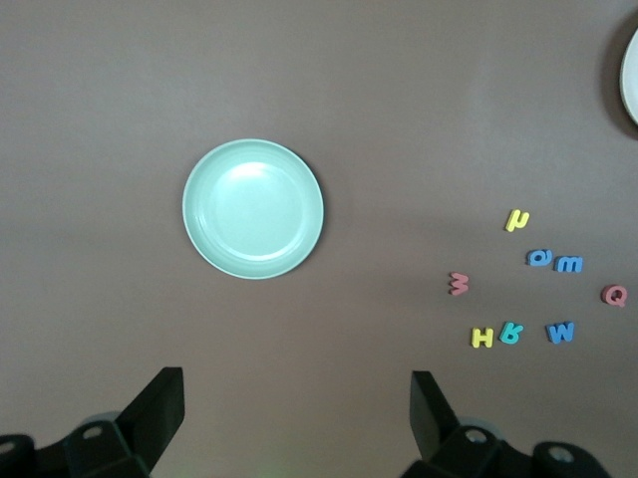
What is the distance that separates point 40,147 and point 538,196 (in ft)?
2.396

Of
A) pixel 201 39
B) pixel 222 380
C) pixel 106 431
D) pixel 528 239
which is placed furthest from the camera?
pixel 222 380

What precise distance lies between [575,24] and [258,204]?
1.653ft

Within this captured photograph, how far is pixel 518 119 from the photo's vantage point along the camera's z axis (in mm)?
548

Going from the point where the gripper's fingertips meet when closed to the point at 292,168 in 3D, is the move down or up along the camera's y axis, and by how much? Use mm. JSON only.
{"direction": "up", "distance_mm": 168}

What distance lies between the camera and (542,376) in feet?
2.061

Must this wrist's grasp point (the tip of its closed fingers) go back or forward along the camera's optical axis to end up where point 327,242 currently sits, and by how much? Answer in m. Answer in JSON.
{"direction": "forward", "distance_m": 0.416}

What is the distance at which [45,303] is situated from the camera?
0.595 m

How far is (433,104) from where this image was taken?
54.3cm

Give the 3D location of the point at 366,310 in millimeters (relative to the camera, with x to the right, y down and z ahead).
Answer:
(69, 104, 602)

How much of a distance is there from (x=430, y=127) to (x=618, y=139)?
277mm

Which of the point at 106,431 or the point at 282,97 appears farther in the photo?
the point at 282,97

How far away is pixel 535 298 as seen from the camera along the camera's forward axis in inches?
23.69

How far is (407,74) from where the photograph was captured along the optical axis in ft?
1.756

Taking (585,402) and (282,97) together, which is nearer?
(282,97)

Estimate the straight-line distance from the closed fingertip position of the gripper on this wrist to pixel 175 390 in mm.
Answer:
49

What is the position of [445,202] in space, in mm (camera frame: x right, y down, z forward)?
(182, -60, 570)

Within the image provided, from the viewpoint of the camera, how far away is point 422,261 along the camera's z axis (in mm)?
588

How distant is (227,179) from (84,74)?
0.243 m

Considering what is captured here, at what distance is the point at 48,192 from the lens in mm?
562

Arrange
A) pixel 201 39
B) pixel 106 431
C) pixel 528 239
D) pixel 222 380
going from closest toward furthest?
pixel 106 431
pixel 201 39
pixel 528 239
pixel 222 380

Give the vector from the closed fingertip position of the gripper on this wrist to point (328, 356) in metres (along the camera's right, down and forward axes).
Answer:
(0.020, 0.118, 0.452)

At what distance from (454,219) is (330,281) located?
20.7 centimetres

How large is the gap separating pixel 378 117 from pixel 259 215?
0.221 metres

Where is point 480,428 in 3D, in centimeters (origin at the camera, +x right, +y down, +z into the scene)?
(4.4, 5.1, 10.6)

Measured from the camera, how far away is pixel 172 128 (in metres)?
0.547

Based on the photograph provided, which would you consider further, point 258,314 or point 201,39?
point 258,314
